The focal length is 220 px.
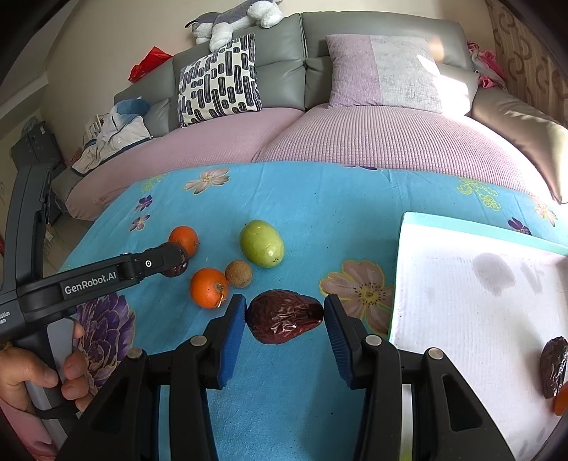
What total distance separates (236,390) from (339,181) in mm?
263

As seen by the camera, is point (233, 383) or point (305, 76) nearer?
point (233, 383)

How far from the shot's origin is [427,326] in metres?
0.130

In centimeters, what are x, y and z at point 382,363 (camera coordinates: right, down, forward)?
(3.4, 4.1, 6.1)

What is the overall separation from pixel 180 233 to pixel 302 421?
0.705ft

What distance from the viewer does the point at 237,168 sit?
1.182 ft

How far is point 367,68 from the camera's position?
0.475m

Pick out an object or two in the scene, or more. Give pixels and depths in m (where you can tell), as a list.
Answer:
- small brown fruit (239, 274): 0.188 m
- pink-covered sofa (355, 142): 0.365 m
- white tray (479, 301)

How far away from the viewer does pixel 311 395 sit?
0.120 meters

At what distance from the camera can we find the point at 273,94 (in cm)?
74.4

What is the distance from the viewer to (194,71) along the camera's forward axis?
0.667m

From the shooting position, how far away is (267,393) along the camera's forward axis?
0.413 feet

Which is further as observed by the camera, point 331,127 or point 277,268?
point 331,127

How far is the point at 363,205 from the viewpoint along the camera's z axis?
0.780ft

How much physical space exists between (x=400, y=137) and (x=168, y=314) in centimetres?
47.1

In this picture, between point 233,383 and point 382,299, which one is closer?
point 233,383

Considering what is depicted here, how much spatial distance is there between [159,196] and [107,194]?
1.926 ft

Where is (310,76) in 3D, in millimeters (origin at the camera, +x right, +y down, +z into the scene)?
(112, -696, 699)
